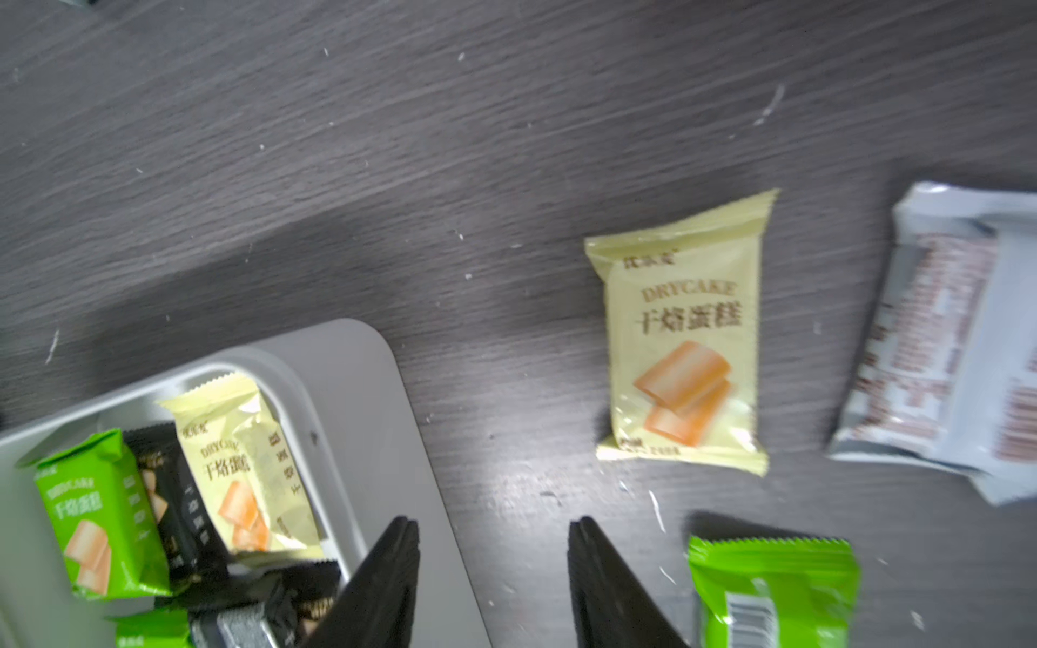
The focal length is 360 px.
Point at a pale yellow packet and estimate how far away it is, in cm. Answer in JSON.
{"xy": [678, 273], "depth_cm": 11.4}
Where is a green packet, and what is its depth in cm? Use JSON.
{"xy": [775, 588], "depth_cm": 12.8}
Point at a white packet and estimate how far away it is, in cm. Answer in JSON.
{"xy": [934, 414], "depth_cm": 10.6}
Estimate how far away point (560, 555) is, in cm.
15.5
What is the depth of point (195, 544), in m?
0.17
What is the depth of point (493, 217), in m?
0.14
